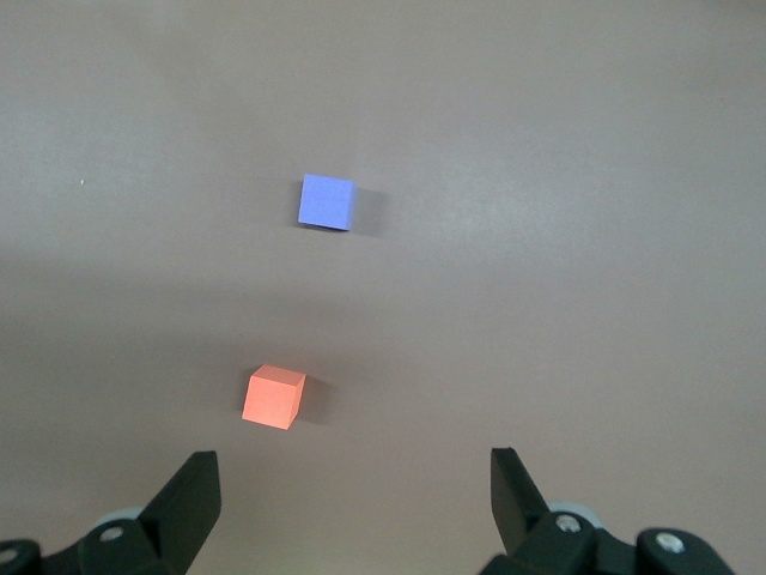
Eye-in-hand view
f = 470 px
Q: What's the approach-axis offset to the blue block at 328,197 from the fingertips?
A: 0.422 metres
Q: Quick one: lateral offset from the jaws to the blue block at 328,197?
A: 0.056 metres left
